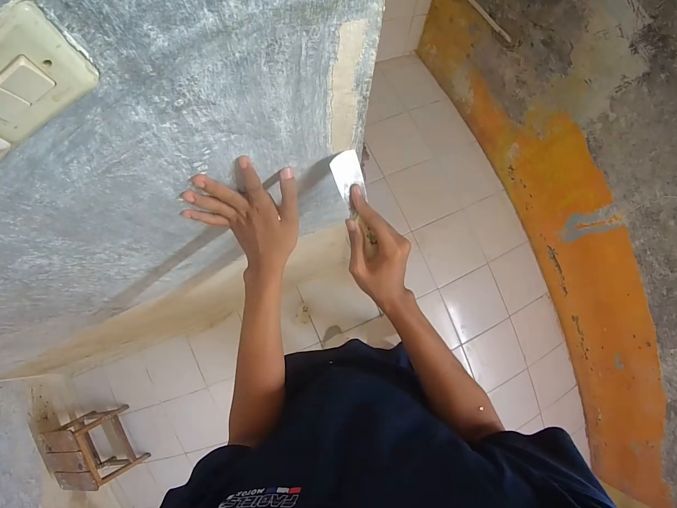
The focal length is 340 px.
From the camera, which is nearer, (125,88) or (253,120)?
(125,88)

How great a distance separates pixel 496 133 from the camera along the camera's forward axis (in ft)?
5.255

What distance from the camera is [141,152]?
0.782 feet

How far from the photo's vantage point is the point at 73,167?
0.671ft

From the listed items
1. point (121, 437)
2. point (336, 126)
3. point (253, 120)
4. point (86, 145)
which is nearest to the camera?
point (86, 145)

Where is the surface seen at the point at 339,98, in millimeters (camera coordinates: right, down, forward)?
(2, -141, 286)

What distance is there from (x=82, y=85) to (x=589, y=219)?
5.379ft

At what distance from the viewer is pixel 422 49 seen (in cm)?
178.1

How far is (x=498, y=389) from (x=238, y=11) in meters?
1.948

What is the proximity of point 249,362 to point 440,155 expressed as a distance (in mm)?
1639

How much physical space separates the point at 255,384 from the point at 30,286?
37.1cm

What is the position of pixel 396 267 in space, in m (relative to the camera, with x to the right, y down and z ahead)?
(0.075, 0.018, 0.440)

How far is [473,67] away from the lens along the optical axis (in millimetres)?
1471

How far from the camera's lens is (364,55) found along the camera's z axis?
234 millimetres

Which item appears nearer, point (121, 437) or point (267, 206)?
point (267, 206)

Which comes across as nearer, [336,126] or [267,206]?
[336,126]

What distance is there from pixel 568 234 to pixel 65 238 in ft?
5.906

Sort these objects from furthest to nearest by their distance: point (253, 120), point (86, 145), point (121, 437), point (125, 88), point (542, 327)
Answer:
point (542, 327) → point (121, 437) → point (253, 120) → point (86, 145) → point (125, 88)

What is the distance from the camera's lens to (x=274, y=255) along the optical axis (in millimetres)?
427

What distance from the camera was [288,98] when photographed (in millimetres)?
258

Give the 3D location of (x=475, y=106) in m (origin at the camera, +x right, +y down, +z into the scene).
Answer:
(0.766, -0.809, 1.637)

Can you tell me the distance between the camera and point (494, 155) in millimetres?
1731

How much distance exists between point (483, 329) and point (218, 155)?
5.491ft
